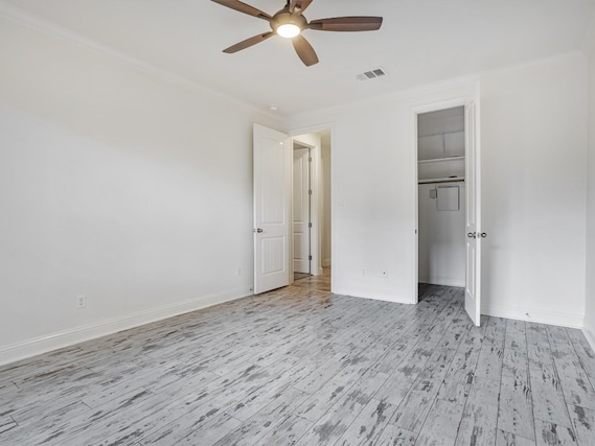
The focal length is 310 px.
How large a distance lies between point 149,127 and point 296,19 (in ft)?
6.54

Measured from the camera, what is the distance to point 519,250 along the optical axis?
3.38 m

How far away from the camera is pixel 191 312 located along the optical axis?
362cm

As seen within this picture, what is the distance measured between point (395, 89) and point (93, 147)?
3466mm

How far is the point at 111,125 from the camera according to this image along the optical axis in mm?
2956

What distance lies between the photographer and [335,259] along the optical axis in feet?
15.1

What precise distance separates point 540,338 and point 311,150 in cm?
445

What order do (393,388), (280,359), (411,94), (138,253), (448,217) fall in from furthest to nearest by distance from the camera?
(448,217) → (411,94) → (138,253) → (280,359) → (393,388)

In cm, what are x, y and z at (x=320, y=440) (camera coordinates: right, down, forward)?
(11, 107, 154)

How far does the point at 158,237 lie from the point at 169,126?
126cm

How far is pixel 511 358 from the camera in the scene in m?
2.48

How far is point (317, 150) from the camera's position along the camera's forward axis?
6.12 meters

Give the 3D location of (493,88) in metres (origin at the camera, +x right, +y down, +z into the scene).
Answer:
(2.16, -1.49, 3.52)

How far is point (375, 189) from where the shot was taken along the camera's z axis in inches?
169

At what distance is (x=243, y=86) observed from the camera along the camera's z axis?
3828mm

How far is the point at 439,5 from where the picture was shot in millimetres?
2377

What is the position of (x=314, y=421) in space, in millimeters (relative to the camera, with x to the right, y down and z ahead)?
(89, 1077, 1692)

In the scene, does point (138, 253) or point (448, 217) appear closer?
point (138, 253)

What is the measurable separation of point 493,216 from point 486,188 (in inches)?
12.7

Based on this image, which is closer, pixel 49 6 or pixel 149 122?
pixel 49 6

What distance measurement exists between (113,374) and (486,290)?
12.2 feet

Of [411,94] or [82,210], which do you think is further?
[411,94]

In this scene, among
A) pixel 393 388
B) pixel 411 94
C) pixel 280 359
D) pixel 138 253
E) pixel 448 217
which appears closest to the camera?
pixel 393 388
